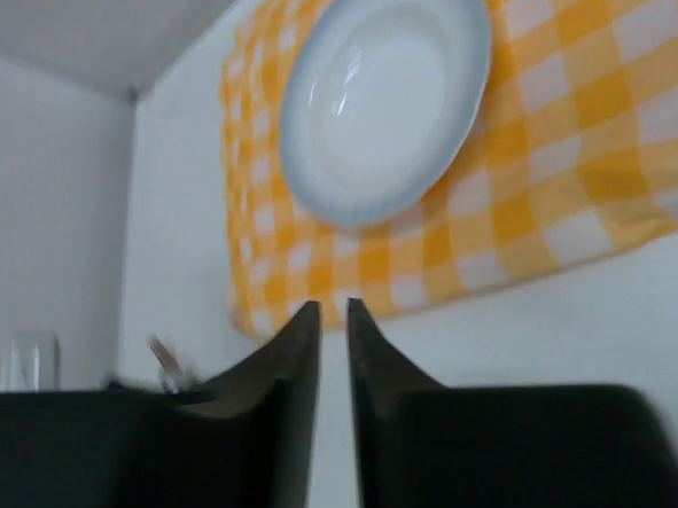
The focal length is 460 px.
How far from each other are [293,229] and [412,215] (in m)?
0.123

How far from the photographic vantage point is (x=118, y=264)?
724 millimetres

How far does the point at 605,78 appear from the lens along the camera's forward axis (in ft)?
0.697

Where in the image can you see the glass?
(26, 362)

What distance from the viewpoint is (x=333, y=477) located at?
32.9cm

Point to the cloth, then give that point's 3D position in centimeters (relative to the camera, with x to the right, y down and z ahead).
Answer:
(577, 120), at (11.8, -6.6, 21.9)

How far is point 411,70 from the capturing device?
29.9 cm

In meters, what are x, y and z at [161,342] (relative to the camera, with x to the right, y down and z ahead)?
(-0.220, 0.109, 0.565)

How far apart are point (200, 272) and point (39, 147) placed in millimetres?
392

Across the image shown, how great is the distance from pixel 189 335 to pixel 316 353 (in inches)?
16.57

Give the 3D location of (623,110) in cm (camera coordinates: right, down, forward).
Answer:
(13.1, -6.6, 20.4)

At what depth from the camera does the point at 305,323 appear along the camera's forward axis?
12.2 centimetres

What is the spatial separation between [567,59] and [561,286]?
11.7cm

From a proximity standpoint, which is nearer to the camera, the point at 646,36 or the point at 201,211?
the point at 646,36

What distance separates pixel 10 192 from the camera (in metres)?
0.655

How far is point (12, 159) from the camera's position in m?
0.662

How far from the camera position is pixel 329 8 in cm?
33.0

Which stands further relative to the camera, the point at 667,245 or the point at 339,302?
the point at 339,302

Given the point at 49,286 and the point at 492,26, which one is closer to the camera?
the point at 492,26

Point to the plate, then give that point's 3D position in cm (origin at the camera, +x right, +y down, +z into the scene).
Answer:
(381,93), at (3.0, -11.3, 31.7)
